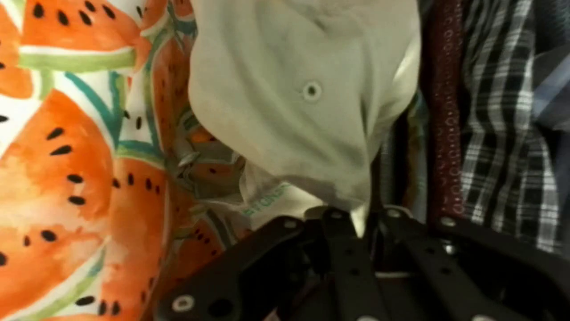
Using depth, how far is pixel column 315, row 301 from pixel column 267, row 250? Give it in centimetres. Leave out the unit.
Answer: 2.4
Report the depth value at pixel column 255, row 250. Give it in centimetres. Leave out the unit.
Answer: 10.5
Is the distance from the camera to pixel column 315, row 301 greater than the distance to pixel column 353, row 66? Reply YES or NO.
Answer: NO
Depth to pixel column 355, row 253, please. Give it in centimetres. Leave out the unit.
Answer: 9.6
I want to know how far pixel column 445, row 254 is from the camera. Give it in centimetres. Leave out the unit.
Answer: 9.6
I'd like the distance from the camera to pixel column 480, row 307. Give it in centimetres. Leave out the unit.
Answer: 7.3
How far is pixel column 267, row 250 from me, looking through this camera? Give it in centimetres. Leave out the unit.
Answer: 10.5
